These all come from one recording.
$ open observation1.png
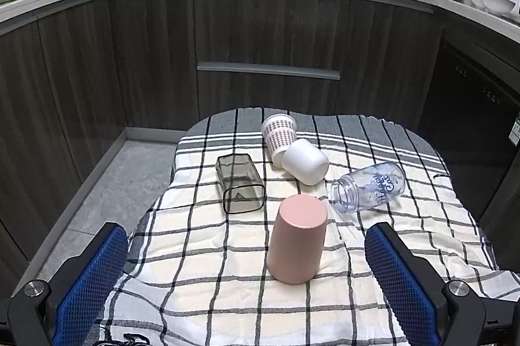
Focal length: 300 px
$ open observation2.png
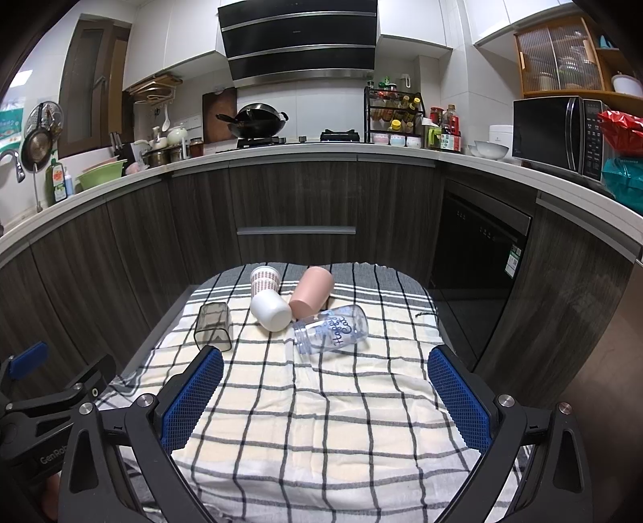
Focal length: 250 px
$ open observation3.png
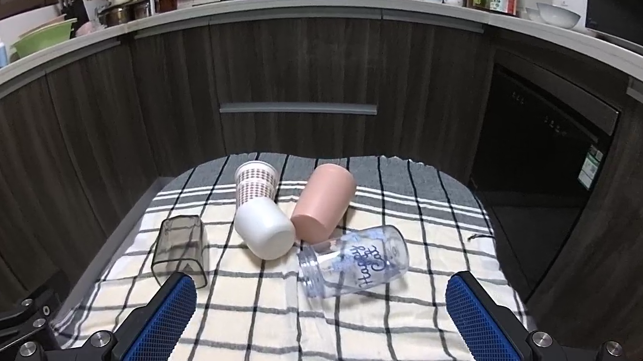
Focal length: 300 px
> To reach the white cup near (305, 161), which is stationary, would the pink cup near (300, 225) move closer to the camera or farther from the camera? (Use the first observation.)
farther
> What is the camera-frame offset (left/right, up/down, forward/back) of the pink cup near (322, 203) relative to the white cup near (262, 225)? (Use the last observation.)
right: 0.076 m / up: 0.027 m / forward: 0.035 m
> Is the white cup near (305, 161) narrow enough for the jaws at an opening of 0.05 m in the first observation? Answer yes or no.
no
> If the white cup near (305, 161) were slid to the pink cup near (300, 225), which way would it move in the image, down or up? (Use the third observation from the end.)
down
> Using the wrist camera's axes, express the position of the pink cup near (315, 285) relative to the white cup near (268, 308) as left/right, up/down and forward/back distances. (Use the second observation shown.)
right: 0.087 m / up: 0.040 m / forward: 0.055 m
